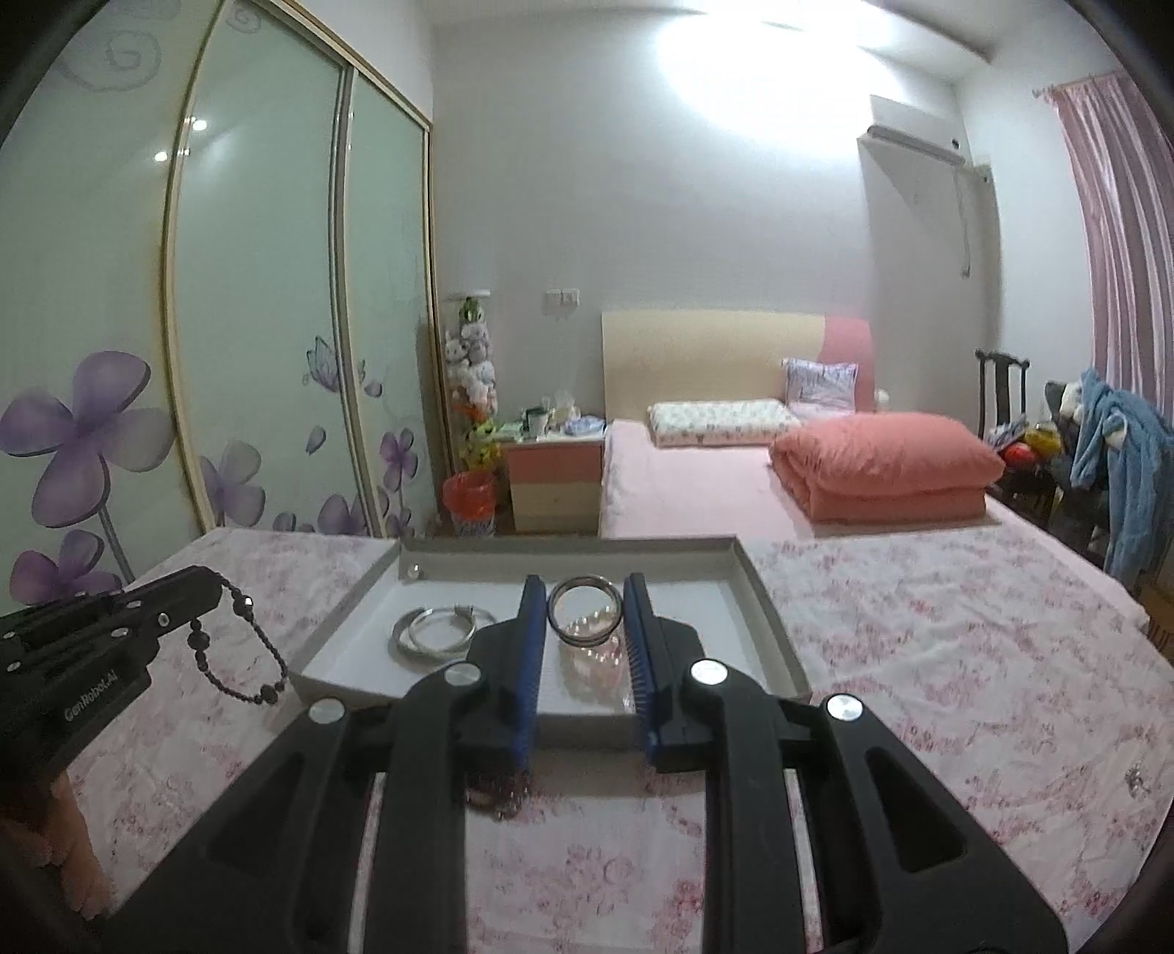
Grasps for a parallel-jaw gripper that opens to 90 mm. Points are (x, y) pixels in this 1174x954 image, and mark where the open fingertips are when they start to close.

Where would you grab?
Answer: [[386, 644], [486, 619]]

